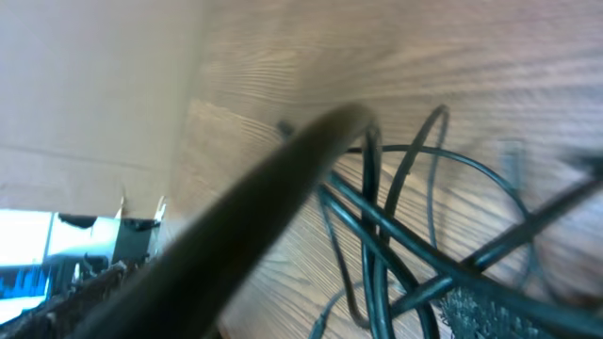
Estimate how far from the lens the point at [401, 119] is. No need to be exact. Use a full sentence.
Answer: The distance between the lens and the point at [401, 119] is 12 inches.
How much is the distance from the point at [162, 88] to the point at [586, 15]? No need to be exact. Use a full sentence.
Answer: Between the point at [162, 88] and the point at [586, 15], the distance is 33 inches.
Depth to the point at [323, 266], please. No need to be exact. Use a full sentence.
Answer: Along the camera's viewing axis, the point at [323, 266] is 14 inches out.
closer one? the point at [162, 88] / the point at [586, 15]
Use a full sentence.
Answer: Of the point at [586, 15] and the point at [162, 88], the one nearer the lens is the point at [586, 15].
